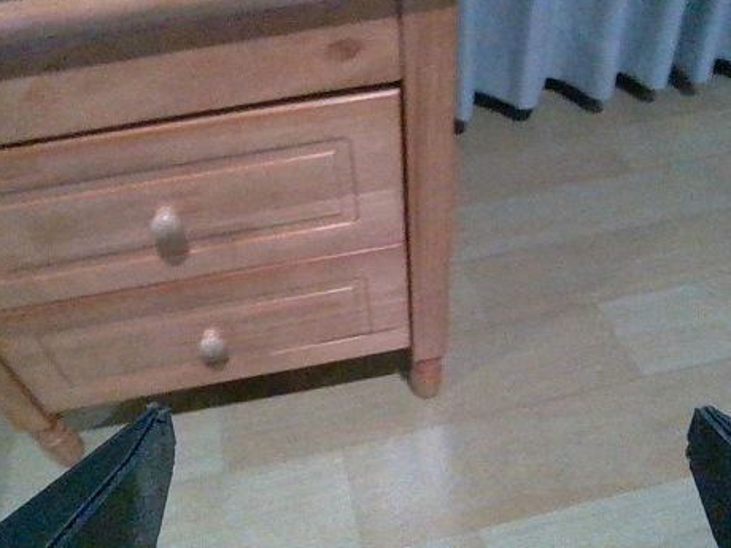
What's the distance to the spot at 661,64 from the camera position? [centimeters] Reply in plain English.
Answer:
In camera coordinates, the spot at 661,64 has a depth of 109.7 cm.
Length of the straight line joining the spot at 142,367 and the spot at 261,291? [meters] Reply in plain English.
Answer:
The 3D distance between the spot at 142,367 and the spot at 261,291 comes to 0.149 m.
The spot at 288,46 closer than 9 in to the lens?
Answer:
no
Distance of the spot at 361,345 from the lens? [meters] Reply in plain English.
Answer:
From the viewpoint of this photo, the spot at 361,345 is 0.639 m away.
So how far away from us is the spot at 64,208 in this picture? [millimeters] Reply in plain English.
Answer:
Looking through the camera, the spot at 64,208 is about 472 mm away.
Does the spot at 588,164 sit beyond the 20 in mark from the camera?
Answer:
yes
